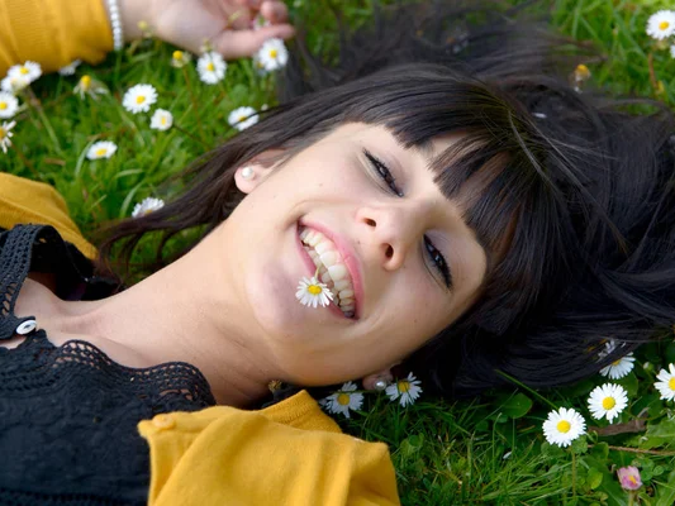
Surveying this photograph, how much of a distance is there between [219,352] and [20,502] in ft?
1.82

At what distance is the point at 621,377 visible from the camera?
2.21 metres

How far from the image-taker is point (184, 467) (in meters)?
1.49

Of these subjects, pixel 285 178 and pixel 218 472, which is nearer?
pixel 218 472

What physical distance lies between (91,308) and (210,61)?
981mm

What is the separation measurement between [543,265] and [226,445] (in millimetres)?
909

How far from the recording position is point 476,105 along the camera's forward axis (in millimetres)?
2021

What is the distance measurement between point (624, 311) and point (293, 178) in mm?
930

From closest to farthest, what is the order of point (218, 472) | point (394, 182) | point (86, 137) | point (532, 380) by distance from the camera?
1. point (218, 472)
2. point (394, 182)
3. point (532, 380)
4. point (86, 137)

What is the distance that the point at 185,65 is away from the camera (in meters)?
2.63

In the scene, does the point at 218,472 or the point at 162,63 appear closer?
the point at 218,472

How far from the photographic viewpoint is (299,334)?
179cm

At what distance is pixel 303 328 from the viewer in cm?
178

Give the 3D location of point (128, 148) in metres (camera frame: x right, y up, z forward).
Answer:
(-0.62, 0.31, 2.66)

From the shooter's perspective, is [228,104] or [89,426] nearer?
[89,426]

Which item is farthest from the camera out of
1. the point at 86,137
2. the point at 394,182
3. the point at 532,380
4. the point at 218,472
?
the point at 86,137

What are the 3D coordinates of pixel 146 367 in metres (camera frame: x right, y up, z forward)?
(-0.40, -0.24, 1.85)

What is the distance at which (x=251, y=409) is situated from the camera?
2.08 metres

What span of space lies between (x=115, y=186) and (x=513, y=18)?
131 cm

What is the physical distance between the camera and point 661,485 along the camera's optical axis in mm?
2028

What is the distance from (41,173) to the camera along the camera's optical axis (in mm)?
2633

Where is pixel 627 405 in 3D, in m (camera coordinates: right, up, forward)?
(0.70, -0.37, 2.19)

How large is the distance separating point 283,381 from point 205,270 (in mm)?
305
